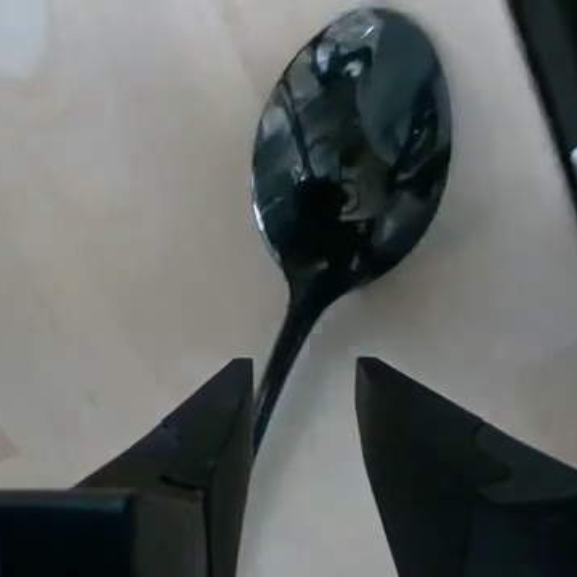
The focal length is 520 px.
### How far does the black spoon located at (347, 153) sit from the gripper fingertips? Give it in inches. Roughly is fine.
2

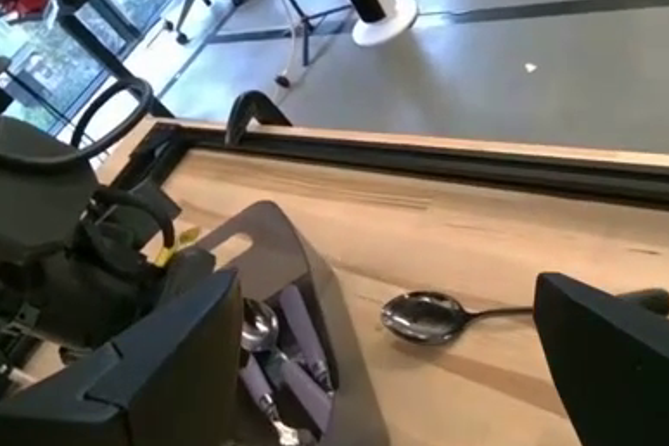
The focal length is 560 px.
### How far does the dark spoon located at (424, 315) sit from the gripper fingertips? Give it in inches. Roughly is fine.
11

